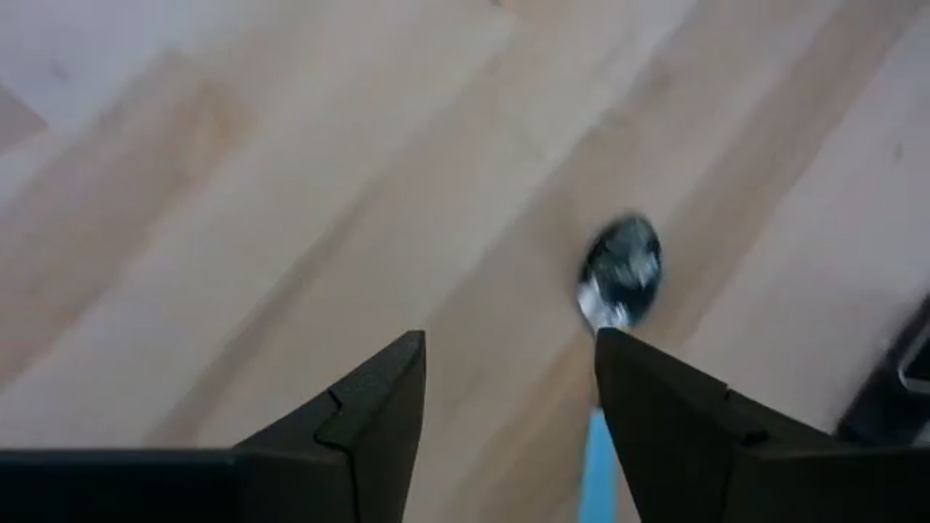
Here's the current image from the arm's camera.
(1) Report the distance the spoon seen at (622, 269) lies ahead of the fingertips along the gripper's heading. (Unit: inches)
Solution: 2.2 in in the pointing direction.
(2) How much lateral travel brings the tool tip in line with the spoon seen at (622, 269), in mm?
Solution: From here, 43 mm right.
